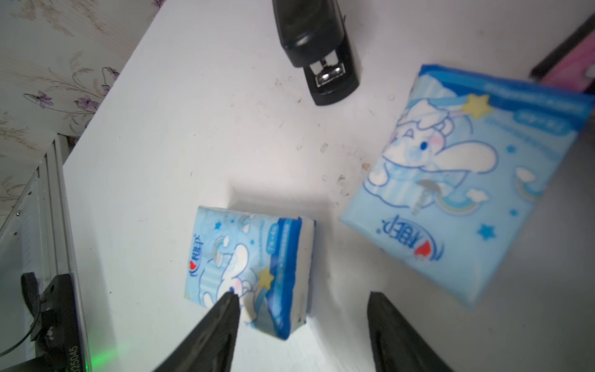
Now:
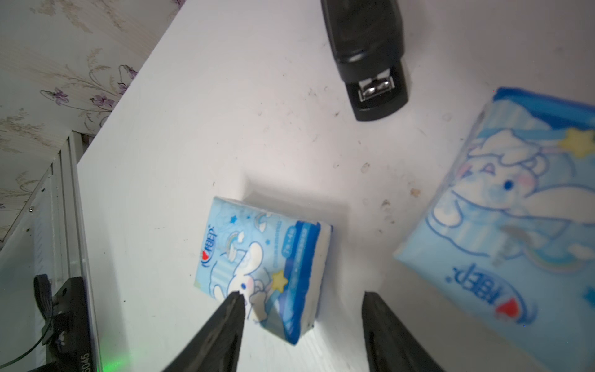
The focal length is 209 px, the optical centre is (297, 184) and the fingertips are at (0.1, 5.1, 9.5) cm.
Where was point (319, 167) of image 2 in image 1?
[285, 151]
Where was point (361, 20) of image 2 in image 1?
[304, 9]
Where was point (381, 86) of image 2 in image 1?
[334, 72]
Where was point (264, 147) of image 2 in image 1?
[237, 136]
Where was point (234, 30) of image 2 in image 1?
[208, 28]
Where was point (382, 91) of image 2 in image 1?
[335, 77]
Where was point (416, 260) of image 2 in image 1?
[354, 218]
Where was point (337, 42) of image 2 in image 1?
[283, 29]
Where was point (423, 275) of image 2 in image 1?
[360, 231]
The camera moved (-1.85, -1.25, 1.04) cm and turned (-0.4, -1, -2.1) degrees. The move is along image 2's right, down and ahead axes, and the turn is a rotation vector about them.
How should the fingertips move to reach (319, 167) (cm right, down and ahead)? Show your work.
In image 1: (285, 151)
Lens distortion: small
With the camera's turn undone = (285, 151) rotated by (0.4, 1, 2.1) degrees = (290, 149)
Disparity in x = 290 - 319 = -29 px
Pixels from centre = 290 - 297 = -7 px
Depth = (focal length × move right - pixels from centre × move ahead) / disparity = (209 × (-1.85) - (-7) × 1.04) / (-29) = (-386.65 - (-7.28)) / (-29) = -379.37 / (-29) = 13.1 cm
Right of the camera = (x - centre x) × depth / focal length = (319 - 297) × 13.1 / 209 = 1.4 cm
Down from the camera = (y - centre y) × depth / focal length = (167 - 184) × 13.1 / 209 = -1.1 cm
From the fingertips = (right, down, depth) - fingertips = (1.4, -1.1, 13.1) - (0.1, 5.1, 9.5) = (1.3, -6.2, 3.6) cm
Is that point where the fingertips would close? no
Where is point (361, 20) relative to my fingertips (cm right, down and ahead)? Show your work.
In image 1: (304, 9)
Lens distortion: small
With the camera's turn undone = (304, 9) rotated by (0.4, 1, 2.1) degrees = (314, 7)
Disparity in x = 314 - 361 = -47 px
Pixels from centre = 314 - 297 = 17 px
Depth = (focal length × move right - pixels from centre × move ahead) / disparity = (209 × (-1.85) - 17 × 1.04) / (-47) = (-386.65 - 17.68) / (-47) = -404.33 / (-47) = 8.6 cm
Right of the camera ≈ 2.6 cm
Down from the camera ≈ -6.3 cm
From the fingertips = (right, down, depth) - fingertips = (2.6, -6.3, 8.6) - (0.1, 5.1, 9.5) = (2.5, -11.4, -0.9) cm
Is that point where the fingertips would close? no
